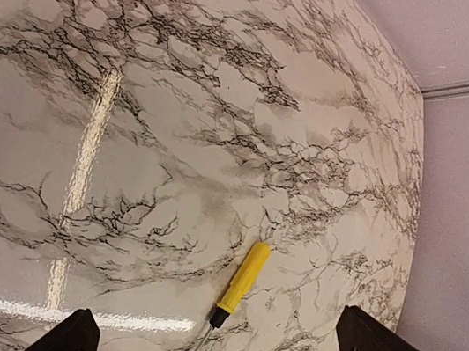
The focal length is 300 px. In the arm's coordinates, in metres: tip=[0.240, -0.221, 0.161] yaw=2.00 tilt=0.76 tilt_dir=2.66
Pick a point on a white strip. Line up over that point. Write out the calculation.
White strip: at (115, 322)
Going straight down, the gripper lands at: (100, 247)
Error right in the image ≈ 0.005 m
Error up in the image ≈ -0.067 m
Image right, in the arm's axes = (cos(yaw), sin(yaw)) = (cos(2.00), sin(2.00)) = (-0.416, 0.909)
Image up, in the arm's axes = (-sin(yaw), cos(yaw)) = (-0.909, -0.416)
Move = error right × image right + error up × image up = 0.005 × (-0.416, 0.909) + (-0.067) × (-0.909, -0.416) = (0.059, 0.032) m
Target = tip + move = (0.240, -0.221) + (0.059, 0.032) = (0.299, -0.189) m
Length of the move = √(0.059² + 0.032²) = 0.067 m
Already lined up (within 0.02 m)? 0.067 ≥ 0.02, so no
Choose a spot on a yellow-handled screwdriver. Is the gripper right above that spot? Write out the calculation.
Yellow-handled screwdriver: at (242, 281)
Going straight down, the gripper lands at: (100, 247)
Error right in the image ≈ 0.131 m
Error up in the image ≈ -0.049 m
Image right, in the arm's axes = (cos(yaw), sin(yaw)) = (cos(2.00), sin(2.00)) = (-0.416, 0.909)
Image up, in the arm's axes = (-sin(yaw), cos(yaw)) = (-0.909, -0.416)
Move = error right × image right + error up × image up = 0.131 × (-0.416, 0.909) + (-0.049) × (-0.909, -0.416) = (-0.010, 0.139) m
Target = tip + move = (0.240, -0.221) + (-0.010, 0.139) = (0.230, -0.082) m
Length of the move = √((-0.010)² + 0.139²) = 0.139 m
Lined up (within 0.02 m)? 0.139 ≥ 0.02, so no
